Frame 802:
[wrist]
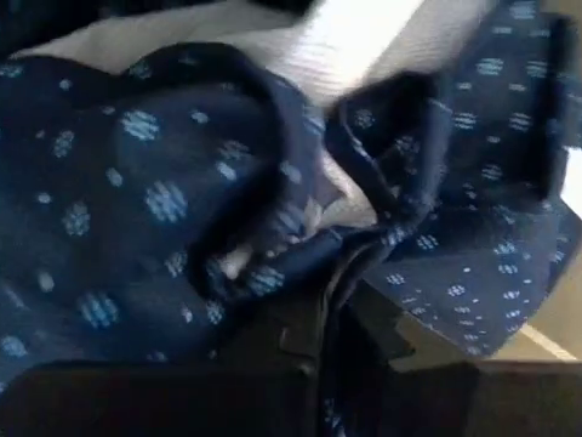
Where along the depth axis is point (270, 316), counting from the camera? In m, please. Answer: The camera is 0.073 meters from point (270, 316).
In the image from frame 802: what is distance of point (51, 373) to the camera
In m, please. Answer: That's 0.035 meters.
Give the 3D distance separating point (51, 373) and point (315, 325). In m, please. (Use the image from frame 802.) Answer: Straight line: 0.045 meters.
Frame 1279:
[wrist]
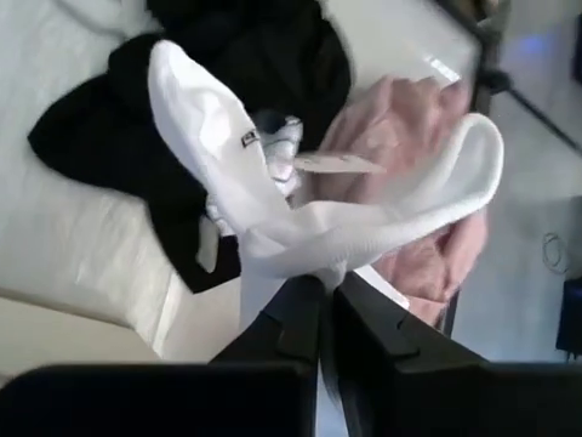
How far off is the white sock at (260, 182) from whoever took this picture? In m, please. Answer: Its depth is about 0.121 meters.
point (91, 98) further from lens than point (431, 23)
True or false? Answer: False
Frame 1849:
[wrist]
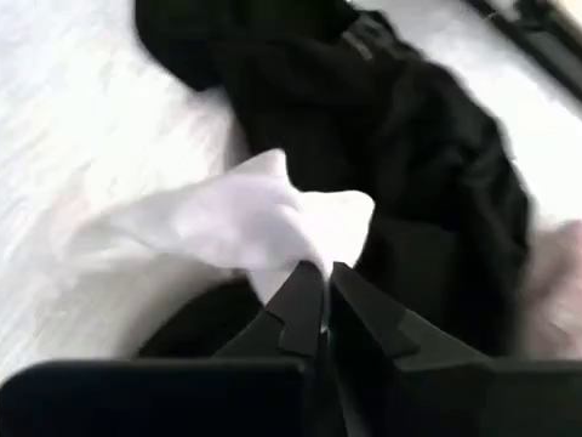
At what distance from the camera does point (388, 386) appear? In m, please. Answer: Its depth is about 0.062 meters.
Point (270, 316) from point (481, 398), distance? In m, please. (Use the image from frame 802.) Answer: They're about 0.042 meters apart.
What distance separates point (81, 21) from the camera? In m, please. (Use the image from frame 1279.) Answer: Estimated at 0.344 meters.
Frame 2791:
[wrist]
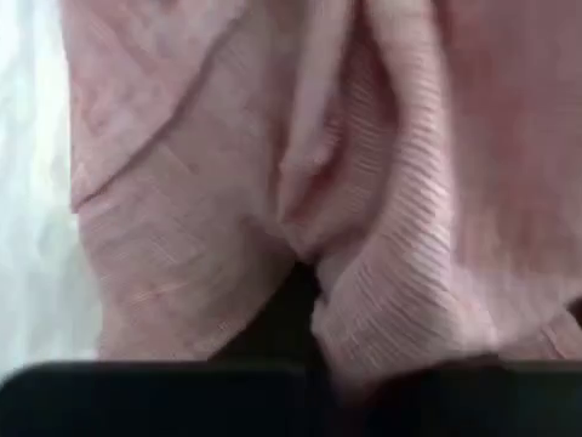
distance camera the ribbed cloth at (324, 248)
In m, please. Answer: The camera is 0.093 meters from the ribbed cloth at (324, 248).
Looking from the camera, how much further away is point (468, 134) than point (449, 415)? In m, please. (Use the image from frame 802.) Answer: 0.090 meters.
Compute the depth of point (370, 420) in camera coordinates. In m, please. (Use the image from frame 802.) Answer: That's 0.069 meters.
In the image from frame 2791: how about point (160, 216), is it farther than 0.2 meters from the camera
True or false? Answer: False
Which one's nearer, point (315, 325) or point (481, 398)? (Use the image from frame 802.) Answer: Point (481, 398) is the nearer one.
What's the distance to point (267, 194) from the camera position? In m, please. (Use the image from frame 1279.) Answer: 0.118 meters or so.
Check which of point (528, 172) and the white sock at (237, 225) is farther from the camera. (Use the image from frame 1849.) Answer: It would be point (528, 172).
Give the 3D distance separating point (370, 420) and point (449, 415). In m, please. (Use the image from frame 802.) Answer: Around 0.030 meters, point to point.
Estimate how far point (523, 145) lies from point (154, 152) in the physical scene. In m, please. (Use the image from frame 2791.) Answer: Estimated: 0.089 meters.
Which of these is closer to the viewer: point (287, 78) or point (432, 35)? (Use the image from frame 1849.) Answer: Point (287, 78) is closest.
